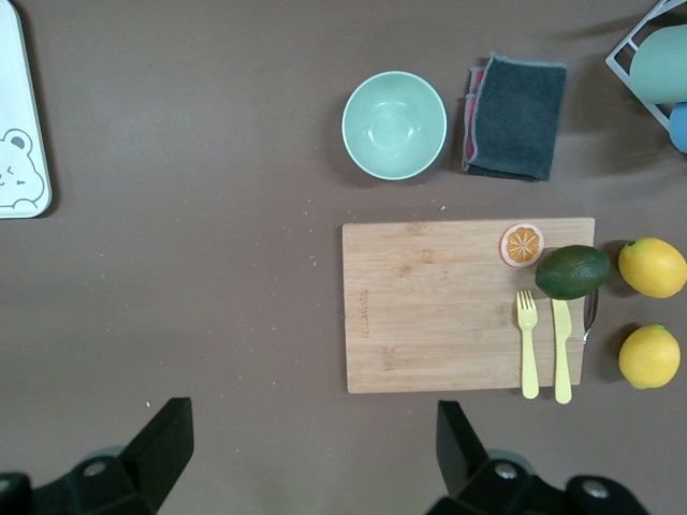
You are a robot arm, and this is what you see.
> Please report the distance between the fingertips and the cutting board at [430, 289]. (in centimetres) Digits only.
40.7
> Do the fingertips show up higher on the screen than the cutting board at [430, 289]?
no
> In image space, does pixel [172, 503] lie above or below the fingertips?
below
